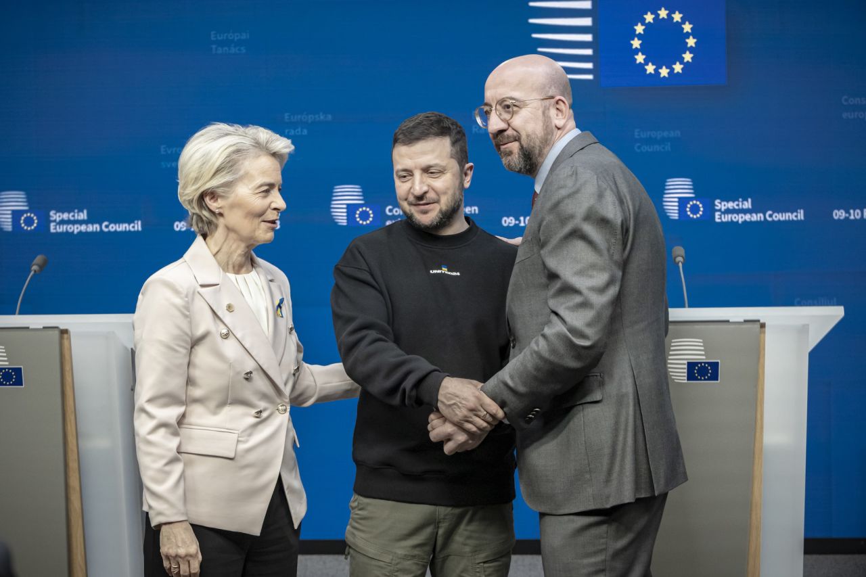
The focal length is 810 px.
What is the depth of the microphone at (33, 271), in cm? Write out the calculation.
Edges: (46, 256), (14, 314)
Real size parallel to the image plane ≈ 23.6 cm
Apparent size = √((46 − 14)² + (314 − 256)²) = 66 px
Depth = focal length × real size / apparent size = 810 × 23.6 / 66 = 289.6 cm
